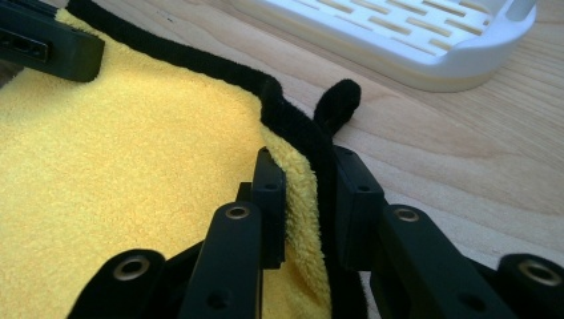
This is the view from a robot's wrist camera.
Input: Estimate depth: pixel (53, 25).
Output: 0.109 m
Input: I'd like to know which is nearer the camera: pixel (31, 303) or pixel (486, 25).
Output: pixel (31, 303)
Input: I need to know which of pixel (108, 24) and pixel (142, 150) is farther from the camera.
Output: pixel (108, 24)
